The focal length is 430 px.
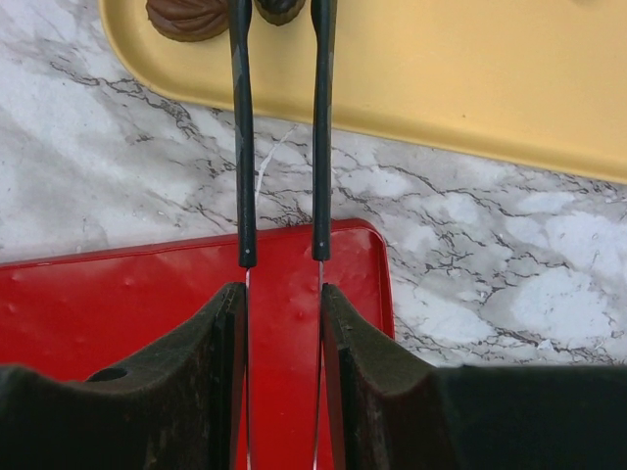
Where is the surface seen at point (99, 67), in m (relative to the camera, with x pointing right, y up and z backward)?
(-0.093, 0.073, -0.181)

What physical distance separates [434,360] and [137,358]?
0.21 m

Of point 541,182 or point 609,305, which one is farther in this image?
point 609,305

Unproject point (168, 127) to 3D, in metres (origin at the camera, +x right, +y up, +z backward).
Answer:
(-0.066, 0.049, -0.192)

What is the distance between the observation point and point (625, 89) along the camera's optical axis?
0.20 metres

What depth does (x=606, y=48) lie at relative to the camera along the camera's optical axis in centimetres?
19.5

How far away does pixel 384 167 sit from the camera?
0.21 meters

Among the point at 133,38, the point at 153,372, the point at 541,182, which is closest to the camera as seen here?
the point at 153,372

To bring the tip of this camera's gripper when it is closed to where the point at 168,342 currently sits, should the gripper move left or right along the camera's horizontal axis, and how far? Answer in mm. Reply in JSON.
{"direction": "left", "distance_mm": 21}

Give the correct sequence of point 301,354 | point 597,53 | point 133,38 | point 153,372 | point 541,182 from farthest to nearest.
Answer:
1. point 301,354
2. point 541,182
3. point 597,53
4. point 133,38
5. point 153,372

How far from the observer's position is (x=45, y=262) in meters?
0.20

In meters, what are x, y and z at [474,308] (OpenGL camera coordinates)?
(0.090, -0.042, -0.241)

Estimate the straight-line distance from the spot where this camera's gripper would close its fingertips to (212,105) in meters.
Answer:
0.09

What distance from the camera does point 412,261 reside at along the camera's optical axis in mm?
227

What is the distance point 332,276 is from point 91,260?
4.83 inches

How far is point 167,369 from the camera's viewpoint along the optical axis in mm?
72

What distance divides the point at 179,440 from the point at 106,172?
0.543 ft

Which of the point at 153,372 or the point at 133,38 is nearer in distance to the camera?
the point at 153,372

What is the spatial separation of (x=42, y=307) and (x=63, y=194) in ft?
0.21

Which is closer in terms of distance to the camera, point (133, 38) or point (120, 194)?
point (133, 38)

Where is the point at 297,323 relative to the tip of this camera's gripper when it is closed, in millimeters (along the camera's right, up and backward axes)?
(1, -29, -83)

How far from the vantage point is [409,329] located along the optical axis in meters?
0.24

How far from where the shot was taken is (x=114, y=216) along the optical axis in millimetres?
204

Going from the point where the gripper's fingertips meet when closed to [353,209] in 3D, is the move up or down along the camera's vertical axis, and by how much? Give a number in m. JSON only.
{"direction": "up", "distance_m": 0.033}

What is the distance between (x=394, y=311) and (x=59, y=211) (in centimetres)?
18.0

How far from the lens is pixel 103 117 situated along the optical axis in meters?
0.19

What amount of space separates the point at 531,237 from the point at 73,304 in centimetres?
24.3
